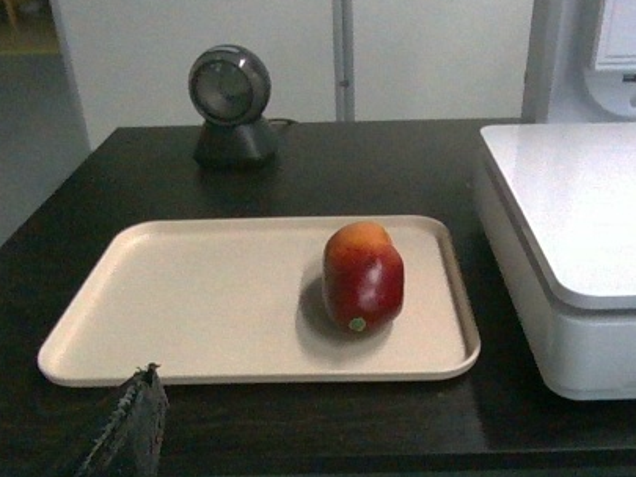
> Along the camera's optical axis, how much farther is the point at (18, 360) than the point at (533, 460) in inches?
About 4.1 in.
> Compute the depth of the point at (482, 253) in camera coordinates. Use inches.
About 21.2 in.
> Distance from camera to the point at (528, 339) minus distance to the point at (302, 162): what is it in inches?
About -14.1 in.
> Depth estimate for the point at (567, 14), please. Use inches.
About 23.5 in.
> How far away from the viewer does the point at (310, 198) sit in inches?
About 26.2 in.
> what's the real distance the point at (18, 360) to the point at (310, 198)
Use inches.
About 12.5 in.
